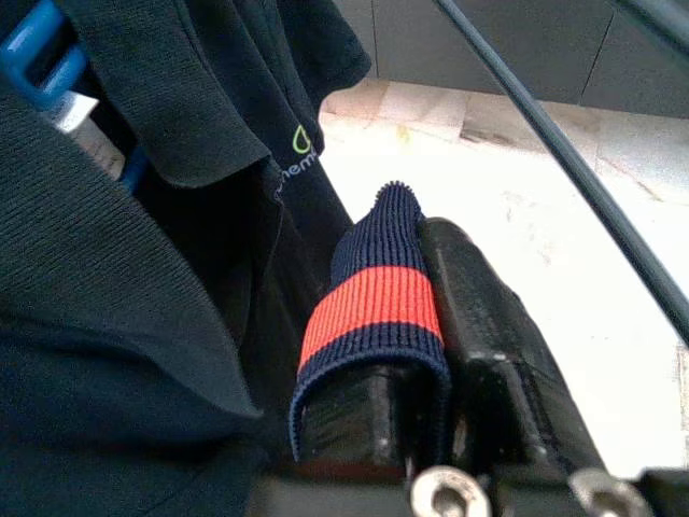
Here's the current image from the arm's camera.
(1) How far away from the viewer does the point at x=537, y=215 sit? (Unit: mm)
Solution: The depth is 982 mm.
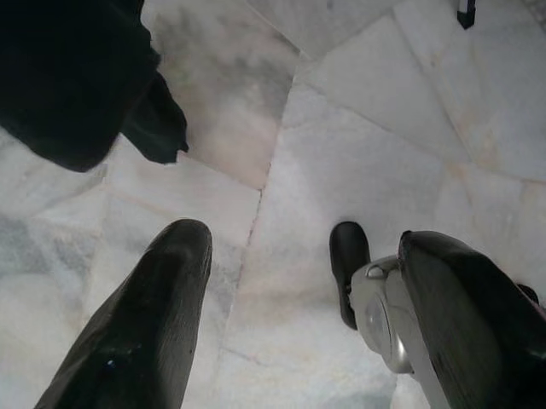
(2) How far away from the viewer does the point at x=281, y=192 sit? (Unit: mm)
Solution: The depth is 654 mm.
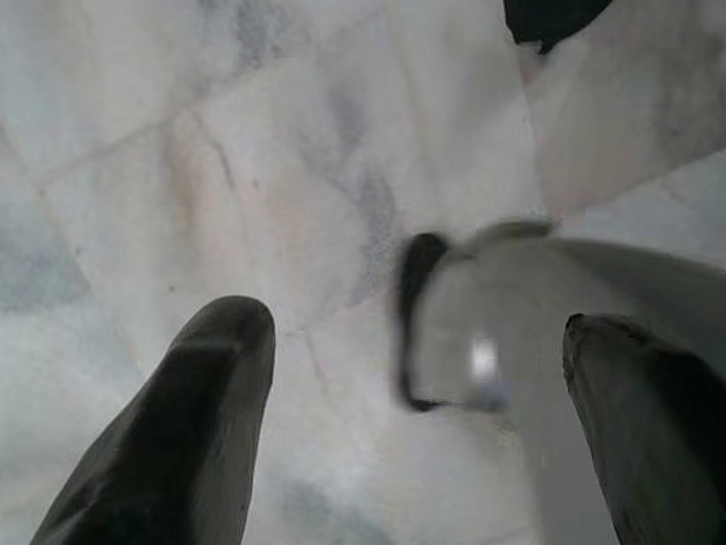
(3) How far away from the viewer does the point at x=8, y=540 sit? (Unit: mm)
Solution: The depth is 675 mm.
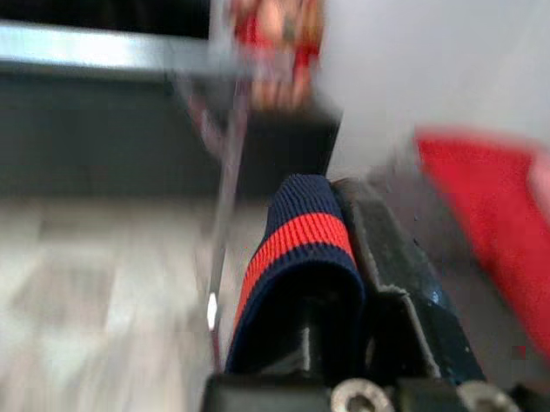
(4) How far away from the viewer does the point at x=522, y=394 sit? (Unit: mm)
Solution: The depth is 60 mm.
